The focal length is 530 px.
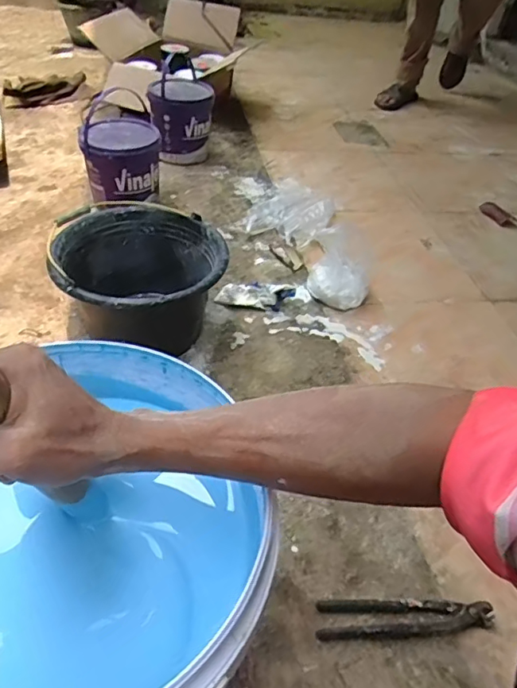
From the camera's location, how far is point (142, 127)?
1.271 meters

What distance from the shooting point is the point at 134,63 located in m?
1.751

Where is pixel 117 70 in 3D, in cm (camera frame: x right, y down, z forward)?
(-46.2, -89.7, 173.5)

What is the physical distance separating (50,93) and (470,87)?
6.044ft

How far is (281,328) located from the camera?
3.489 ft

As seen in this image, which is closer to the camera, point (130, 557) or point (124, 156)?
point (130, 557)

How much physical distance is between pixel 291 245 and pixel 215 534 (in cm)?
92.4

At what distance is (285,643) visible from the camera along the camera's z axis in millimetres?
645

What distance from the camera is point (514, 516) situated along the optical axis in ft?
0.827

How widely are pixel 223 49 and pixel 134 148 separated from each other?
94.8 cm

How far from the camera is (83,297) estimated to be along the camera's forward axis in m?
0.823

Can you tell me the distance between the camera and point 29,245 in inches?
48.18

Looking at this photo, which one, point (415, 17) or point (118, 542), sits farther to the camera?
point (415, 17)

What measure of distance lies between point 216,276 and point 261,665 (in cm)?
56.0

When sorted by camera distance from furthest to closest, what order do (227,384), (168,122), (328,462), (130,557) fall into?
1. (168,122)
2. (227,384)
3. (130,557)
4. (328,462)

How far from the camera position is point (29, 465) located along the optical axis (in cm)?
29.5

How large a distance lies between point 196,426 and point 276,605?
0.452m

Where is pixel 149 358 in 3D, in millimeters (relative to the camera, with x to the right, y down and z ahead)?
(-98, 13, 476)

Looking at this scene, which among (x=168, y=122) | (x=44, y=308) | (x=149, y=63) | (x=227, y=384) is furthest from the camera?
(x=149, y=63)

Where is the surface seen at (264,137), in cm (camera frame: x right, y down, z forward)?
(2.0, -68.3, 175.5)

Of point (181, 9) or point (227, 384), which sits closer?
point (227, 384)

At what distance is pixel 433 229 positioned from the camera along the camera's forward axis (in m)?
1.453

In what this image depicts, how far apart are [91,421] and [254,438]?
0.101 meters
